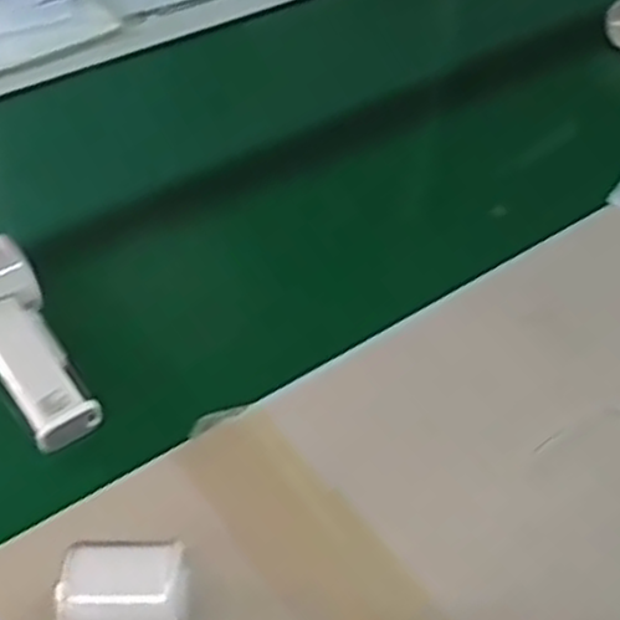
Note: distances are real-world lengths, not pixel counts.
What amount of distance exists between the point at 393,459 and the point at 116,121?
0.504 metres

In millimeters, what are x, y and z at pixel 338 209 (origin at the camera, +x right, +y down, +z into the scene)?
(32, -111, 1002)

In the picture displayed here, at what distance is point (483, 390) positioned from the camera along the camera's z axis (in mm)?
606

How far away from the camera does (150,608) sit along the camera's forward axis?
1.407 feet

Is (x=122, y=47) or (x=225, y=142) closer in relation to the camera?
(x=122, y=47)

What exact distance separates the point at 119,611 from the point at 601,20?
0.750 meters

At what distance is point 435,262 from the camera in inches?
39.97

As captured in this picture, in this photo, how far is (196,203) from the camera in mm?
956

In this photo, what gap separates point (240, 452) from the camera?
1.783 feet

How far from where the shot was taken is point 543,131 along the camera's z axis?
945 millimetres

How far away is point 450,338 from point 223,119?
0.446 metres

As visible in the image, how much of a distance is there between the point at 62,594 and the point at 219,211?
57.5 centimetres

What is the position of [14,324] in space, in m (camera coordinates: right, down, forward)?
(-0.187, 0.009, 0.573)

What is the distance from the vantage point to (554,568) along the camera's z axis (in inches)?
24.08

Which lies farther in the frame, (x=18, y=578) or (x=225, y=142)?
(x=225, y=142)

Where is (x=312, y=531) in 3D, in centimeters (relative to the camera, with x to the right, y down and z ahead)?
(0.1, 12.8, 52.7)

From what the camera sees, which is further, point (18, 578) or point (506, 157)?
point (506, 157)

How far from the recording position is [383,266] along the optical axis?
1.008 m

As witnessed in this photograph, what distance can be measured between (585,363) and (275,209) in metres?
0.456

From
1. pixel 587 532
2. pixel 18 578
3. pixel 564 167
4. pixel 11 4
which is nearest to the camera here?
pixel 18 578

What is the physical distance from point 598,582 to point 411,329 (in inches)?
8.05

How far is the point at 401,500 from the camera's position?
64.8 cm

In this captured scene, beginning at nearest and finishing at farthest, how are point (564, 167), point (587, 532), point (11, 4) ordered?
point (587, 532)
point (11, 4)
point (564, 167)
